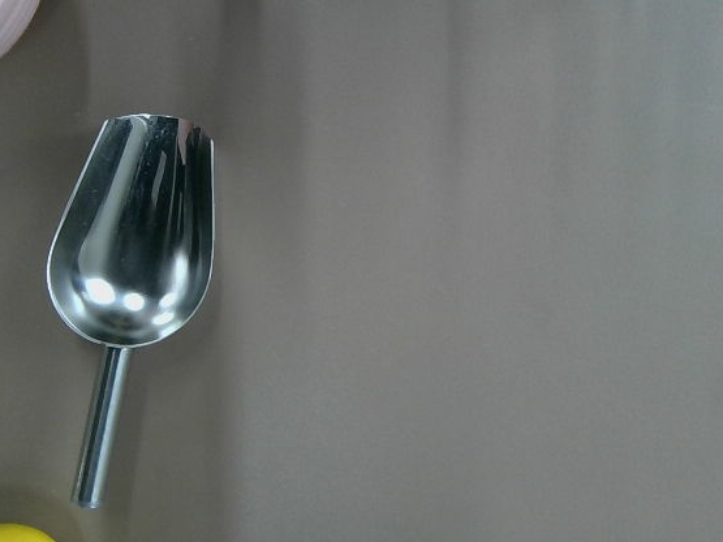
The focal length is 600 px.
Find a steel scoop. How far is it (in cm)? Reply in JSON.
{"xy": [136, 257], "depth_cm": 36.6}
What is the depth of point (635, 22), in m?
0.397
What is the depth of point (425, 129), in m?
0.399
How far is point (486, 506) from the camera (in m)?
0.408
